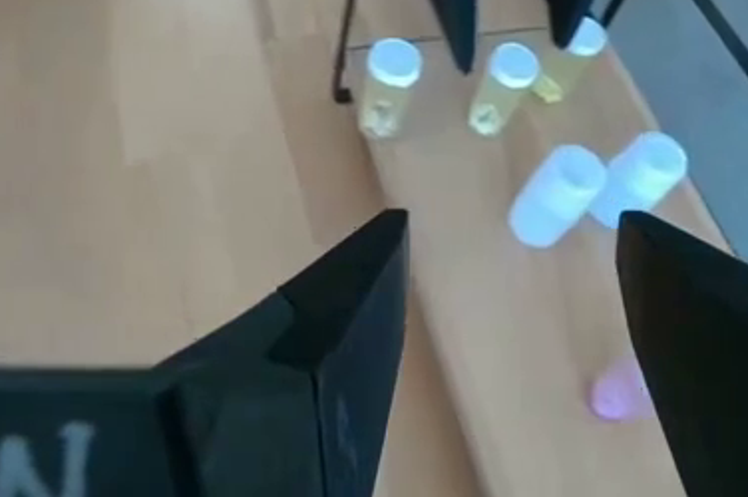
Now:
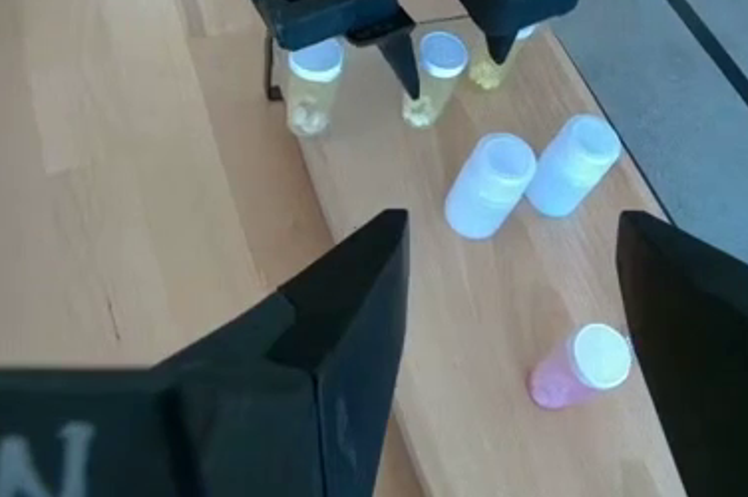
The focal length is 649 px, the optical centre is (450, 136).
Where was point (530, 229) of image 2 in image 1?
[594, 241]
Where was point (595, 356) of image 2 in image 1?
hidden
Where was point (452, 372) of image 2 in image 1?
[515, 378]
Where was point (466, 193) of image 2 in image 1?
[532, 202]
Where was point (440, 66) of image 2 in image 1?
[510, 76]
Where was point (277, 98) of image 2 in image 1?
[346, 100]
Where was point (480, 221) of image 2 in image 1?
[544, 230]
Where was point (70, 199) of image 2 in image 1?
[148, 189]
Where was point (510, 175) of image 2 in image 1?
[577, 186]
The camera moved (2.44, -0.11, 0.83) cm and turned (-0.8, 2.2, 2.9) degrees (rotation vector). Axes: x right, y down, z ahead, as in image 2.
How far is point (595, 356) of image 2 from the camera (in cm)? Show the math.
Same point in image 1: hidden, so can't triangulate
Estimated depth ≈ 27.0 cm
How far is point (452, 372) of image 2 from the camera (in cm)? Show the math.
Same point in image 1: (515, 378)
Lens distortion: small
With the camera's turn undone = (515, 378) rotated by (0.8, -2.2, -2.9) degrees = (501, 364)
Disparity in x = 501 - 452 = 49 px
Pixels from centre = 501 - 450 = 51 px
Depth = (focal length * move right - pixels from centre * move ahead) / disparity = (649 * 2.44 - 51 * 0.83) / 49 = (1583.56 - 42.33) / 49 = 1541.23 / 49 = 31.5 cm
